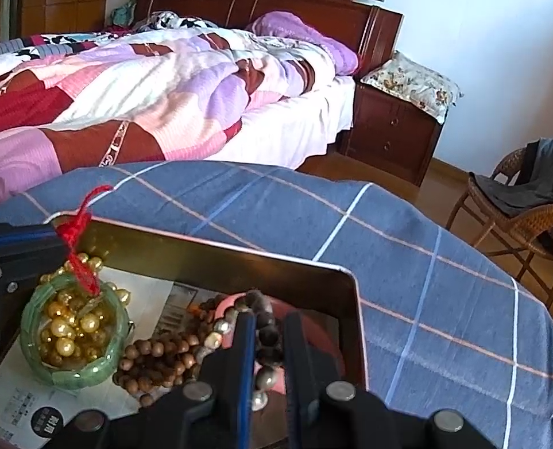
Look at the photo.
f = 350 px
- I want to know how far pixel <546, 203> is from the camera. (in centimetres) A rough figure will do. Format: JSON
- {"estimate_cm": 91}
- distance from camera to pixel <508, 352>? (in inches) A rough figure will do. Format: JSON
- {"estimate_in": 8}
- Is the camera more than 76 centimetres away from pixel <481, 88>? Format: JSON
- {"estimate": true}
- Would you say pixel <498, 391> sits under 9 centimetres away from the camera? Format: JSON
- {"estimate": false}
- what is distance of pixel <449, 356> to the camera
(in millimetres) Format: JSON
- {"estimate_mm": 212}
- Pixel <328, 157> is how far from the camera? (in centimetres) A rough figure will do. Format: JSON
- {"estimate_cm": 198}
